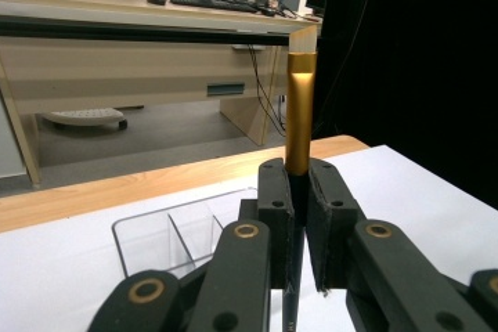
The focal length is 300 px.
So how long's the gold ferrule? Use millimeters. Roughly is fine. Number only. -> 39
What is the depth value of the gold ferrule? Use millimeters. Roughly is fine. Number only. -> 94
